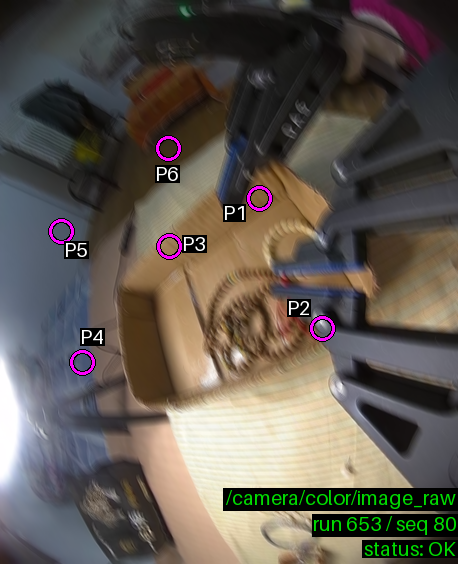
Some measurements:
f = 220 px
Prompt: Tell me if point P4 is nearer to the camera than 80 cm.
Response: yes

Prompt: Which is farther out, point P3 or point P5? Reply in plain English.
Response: Point P5 is the farther one.

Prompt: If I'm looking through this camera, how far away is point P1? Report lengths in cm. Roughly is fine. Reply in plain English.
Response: Roughly 23 cm from the viewpoint.

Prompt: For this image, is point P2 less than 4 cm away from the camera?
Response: no

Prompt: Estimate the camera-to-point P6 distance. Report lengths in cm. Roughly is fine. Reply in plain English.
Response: Somewhere near 123 cm.

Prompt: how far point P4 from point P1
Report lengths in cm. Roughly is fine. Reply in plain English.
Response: Somewhere around 61 cm.

